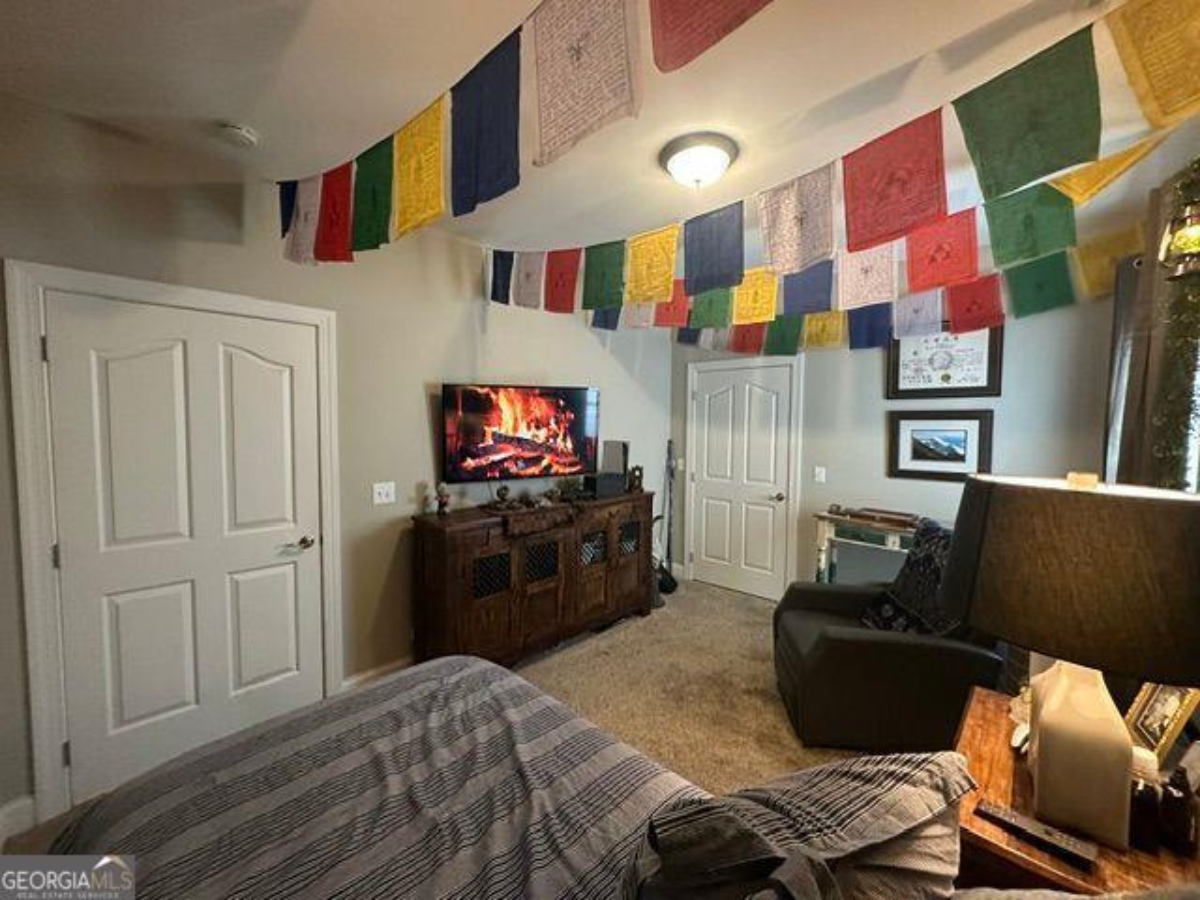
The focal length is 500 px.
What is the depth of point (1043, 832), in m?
0.90
